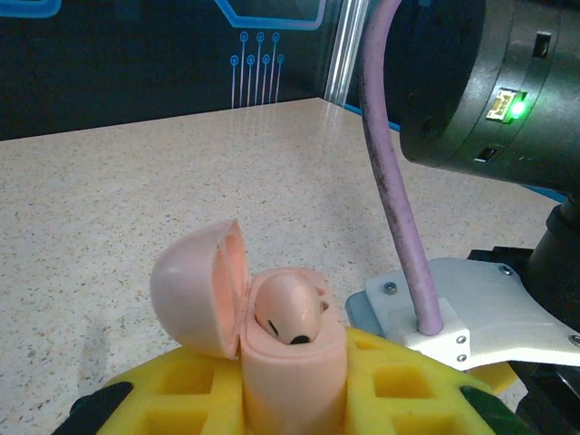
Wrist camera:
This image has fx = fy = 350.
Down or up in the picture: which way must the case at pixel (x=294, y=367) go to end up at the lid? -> up
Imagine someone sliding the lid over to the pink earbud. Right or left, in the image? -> right
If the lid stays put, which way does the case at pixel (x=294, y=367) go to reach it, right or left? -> left
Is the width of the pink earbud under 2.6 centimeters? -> yes
